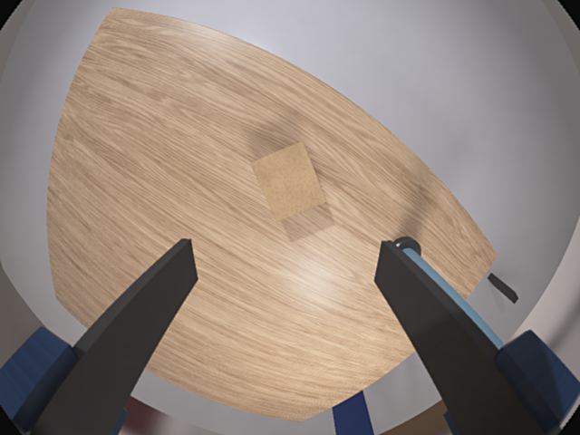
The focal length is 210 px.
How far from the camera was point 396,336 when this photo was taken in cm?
52.8

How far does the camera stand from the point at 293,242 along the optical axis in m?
0.420

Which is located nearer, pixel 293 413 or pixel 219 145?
pixel 219 145

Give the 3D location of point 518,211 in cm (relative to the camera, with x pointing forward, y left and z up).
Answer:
(109.5, -198.5, 5.1)

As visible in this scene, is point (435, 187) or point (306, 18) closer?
point (435, 187)

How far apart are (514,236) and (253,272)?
2223mm

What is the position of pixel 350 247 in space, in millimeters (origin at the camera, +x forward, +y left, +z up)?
(426, -124, -62)

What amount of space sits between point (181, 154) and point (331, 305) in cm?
46.3

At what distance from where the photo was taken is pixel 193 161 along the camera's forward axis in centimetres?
36.7

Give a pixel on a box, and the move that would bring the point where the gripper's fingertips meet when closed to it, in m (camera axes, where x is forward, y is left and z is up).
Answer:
[288, 181], offset (0.235, 0.000, 0.079)

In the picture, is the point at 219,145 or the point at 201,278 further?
the point at 201,278

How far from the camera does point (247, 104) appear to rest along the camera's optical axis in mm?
338

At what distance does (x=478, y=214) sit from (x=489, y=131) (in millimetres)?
584

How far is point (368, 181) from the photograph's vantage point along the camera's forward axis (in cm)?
38.4

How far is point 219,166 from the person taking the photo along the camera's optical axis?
14.63 inches

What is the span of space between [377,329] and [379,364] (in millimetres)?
216

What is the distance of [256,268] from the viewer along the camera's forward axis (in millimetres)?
438

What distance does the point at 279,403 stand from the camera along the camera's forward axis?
0.658 m
